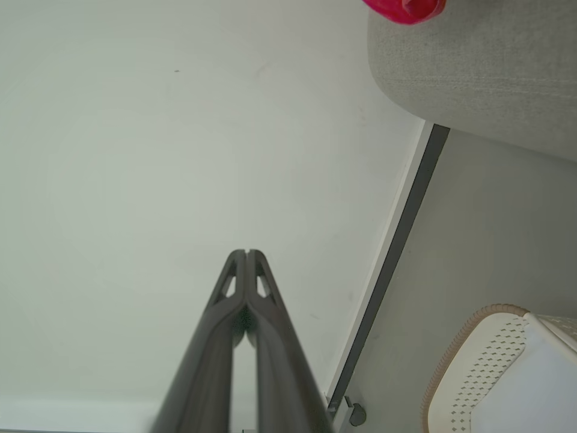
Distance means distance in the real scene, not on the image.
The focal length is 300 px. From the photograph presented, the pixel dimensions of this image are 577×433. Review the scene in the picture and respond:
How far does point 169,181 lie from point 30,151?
290 millimetres

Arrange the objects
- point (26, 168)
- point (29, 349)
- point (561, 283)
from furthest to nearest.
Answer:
point (29, 349) > point (26, 168) > point (561, 283)

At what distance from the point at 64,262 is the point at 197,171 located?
1.379 ft

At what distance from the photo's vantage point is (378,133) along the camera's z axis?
687mm

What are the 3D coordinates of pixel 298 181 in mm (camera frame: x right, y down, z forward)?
(18, -80, 696)

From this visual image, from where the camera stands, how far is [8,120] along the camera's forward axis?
1.685 ft

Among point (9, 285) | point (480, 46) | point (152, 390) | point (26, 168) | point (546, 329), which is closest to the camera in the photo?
point (480, 46)

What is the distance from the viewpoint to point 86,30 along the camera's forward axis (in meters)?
0.494

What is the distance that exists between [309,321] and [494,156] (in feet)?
2.009

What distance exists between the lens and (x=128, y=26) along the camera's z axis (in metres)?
0.507

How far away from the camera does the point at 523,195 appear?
535mm

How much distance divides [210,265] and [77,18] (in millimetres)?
572

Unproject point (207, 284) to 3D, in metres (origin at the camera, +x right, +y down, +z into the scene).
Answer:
(-0.225, 0.185, 0.766)

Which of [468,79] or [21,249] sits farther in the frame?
[21,249]

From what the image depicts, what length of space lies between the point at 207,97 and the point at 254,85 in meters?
0.098

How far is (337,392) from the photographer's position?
3.396 feet

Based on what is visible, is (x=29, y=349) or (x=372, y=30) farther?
(x=29, y=349)

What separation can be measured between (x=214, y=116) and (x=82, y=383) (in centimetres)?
95.0

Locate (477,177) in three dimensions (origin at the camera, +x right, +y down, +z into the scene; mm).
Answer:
(372, -77, 629)

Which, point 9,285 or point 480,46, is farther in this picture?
point 9,285

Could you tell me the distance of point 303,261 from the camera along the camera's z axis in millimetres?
791

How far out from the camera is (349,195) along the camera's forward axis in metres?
0.736

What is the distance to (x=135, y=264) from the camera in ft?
2.296
